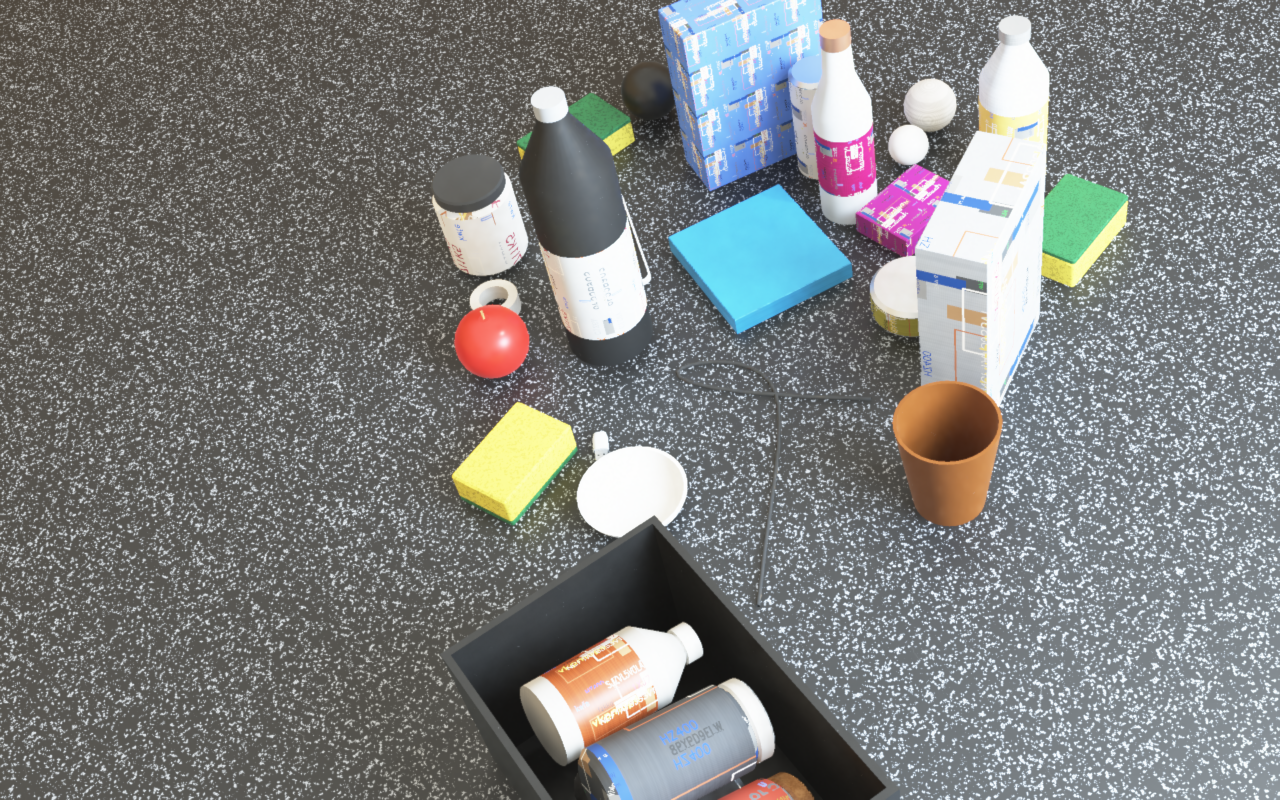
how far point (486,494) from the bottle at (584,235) 0.8 ft
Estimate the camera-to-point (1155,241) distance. 5.1 ft
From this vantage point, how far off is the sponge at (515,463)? 4.8 ft
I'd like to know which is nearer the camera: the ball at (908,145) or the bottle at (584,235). the bottle
